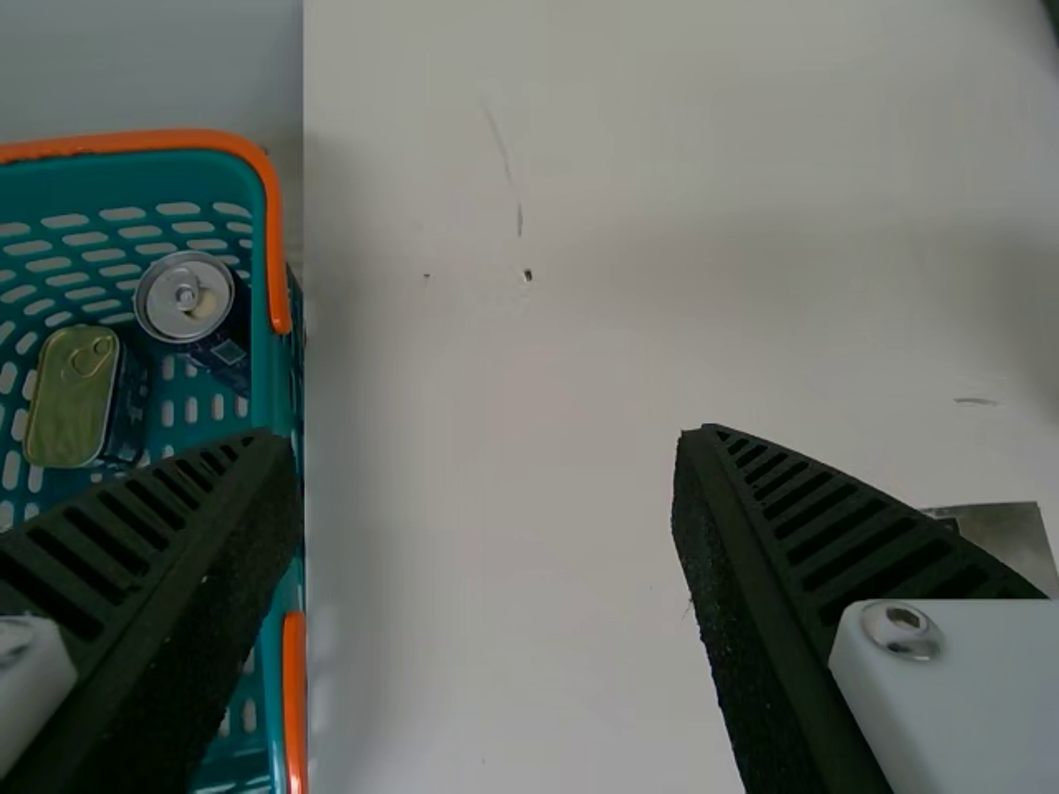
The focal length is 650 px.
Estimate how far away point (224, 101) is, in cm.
50.6
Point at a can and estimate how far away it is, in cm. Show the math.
Pixel: (192, 305)
Edge pixels: (182, 356), (234, 278)
Size in pixels = √((234 − 182)² + (356 − 278)²) = 94 px
Real size ≈ 5.2 cm
Depth = focal length × real size / size in pixels = 650 × 5.2 / 94 = 36.0 cm
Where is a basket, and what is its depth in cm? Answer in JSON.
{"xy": [101, 205], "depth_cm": 37.3}
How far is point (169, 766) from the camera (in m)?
0.075
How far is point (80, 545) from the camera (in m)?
0.083
